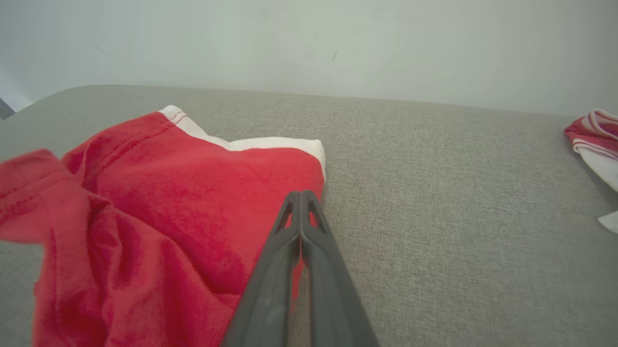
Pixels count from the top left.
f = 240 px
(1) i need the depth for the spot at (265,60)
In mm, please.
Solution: around 454 mm
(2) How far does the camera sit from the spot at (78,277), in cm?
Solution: around 10.0 cm
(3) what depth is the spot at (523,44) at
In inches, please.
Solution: around 12.8 in
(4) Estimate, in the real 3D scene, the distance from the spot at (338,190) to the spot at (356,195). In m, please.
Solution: around 0.015 m
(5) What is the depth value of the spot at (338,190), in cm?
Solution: around 18.8 cm
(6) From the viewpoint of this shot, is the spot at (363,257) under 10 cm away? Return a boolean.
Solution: false
